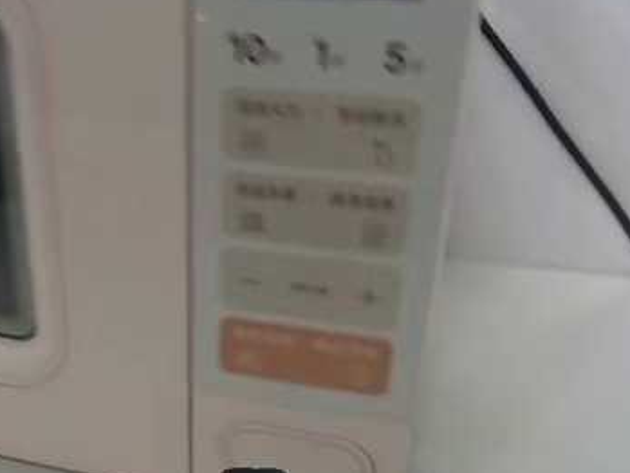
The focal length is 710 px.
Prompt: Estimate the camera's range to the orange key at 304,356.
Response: 0.243 m

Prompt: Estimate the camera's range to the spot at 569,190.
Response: 0.517 m

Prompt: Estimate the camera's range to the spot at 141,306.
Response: 0.245 m

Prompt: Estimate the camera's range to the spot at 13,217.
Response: 0.242 m

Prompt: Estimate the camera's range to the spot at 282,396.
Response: 0.251 m

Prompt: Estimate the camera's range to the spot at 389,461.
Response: 0.257 m

